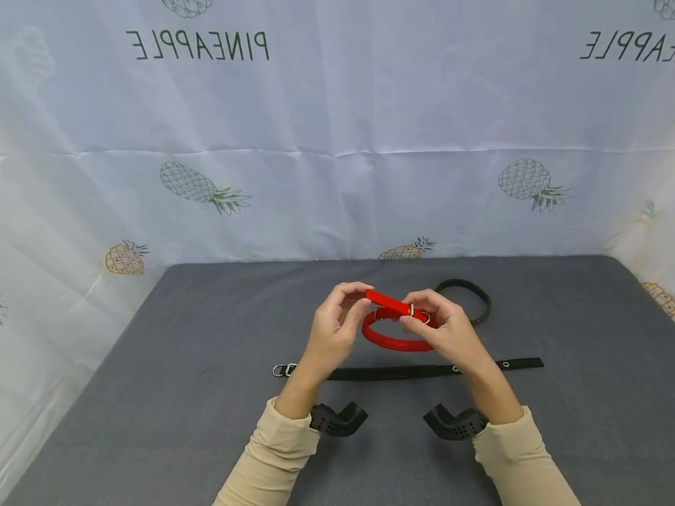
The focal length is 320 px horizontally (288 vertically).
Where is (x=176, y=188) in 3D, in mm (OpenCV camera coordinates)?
(-289, -131, 622)

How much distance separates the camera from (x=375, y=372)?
21.07 inches

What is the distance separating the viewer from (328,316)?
1.201ft

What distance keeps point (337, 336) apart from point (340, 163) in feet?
1.074

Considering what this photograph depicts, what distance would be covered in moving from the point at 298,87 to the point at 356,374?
0.499 meters

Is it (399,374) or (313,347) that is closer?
(313,347)

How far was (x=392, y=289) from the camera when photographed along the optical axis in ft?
2.098

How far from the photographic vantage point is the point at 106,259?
2.536ft

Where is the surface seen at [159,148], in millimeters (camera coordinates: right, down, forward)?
(-293, -193, 574)

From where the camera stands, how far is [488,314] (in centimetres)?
58.0

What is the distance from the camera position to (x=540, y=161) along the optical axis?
0.533 meters

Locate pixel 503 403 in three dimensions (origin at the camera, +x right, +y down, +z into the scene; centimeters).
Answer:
(17.5, 17.7, 32.4)

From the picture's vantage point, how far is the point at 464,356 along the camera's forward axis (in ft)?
1.120

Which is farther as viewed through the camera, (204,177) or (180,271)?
(180,271)

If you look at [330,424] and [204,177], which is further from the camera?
[204,177]

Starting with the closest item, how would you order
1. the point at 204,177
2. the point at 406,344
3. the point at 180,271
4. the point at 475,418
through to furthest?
the point at 475,418, the point at 406,344, the point at 204,177, the point at 180,271

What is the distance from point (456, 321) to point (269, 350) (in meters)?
0.345

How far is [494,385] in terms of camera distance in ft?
1.081

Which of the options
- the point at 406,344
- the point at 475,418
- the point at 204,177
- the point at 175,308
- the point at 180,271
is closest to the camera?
the point at 475,418

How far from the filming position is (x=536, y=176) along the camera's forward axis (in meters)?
0.552

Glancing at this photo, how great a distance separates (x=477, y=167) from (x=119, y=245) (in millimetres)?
750

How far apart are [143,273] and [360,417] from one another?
2.167ft

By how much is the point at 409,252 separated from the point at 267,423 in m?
0.463
